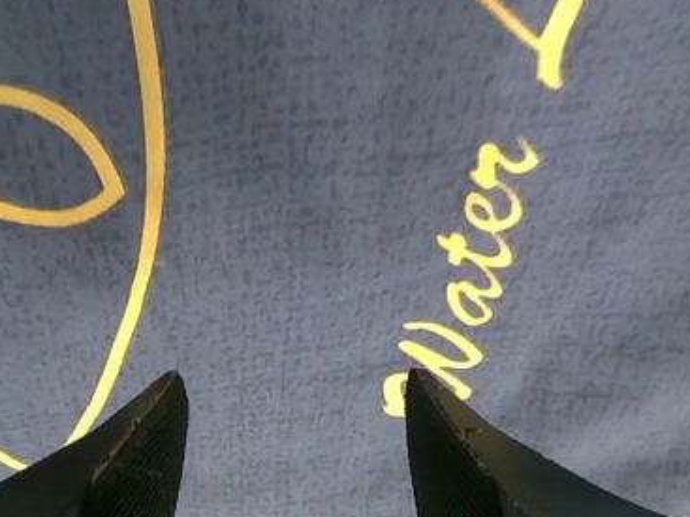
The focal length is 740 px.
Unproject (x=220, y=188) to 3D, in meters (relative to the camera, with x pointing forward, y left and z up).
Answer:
(0.154, 0.026, 0.014)

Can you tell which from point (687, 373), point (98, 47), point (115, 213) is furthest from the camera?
point (687, 373)

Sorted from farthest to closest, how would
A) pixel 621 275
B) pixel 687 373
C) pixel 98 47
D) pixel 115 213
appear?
pixel 687 373 → pixel 621 275 → pixel 115 213 → pixel 98 47

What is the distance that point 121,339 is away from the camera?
0.573 feet

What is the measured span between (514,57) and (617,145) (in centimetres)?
3.3

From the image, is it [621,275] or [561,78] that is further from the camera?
[621,275]

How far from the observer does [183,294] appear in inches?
6.65

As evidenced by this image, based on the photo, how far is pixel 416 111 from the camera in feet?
0.488

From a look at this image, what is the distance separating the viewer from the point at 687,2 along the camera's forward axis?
14.3 cm

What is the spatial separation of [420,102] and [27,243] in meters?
0.089

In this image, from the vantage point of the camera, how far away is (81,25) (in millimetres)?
130

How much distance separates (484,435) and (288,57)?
0.254 feet

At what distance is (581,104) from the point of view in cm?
15.3

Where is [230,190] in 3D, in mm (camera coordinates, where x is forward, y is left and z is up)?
(154, 24, 14)

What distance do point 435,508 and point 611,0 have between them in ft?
0.320

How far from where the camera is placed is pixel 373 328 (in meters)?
0.181

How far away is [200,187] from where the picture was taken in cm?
15.3

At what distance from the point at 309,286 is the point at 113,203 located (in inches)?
1.89

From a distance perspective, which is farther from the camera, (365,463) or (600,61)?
(365,463)

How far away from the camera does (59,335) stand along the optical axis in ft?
0.566

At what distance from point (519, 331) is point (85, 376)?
11.0 centimetres

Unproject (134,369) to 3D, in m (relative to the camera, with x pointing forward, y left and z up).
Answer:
(0.181, 0.053, -0.028)
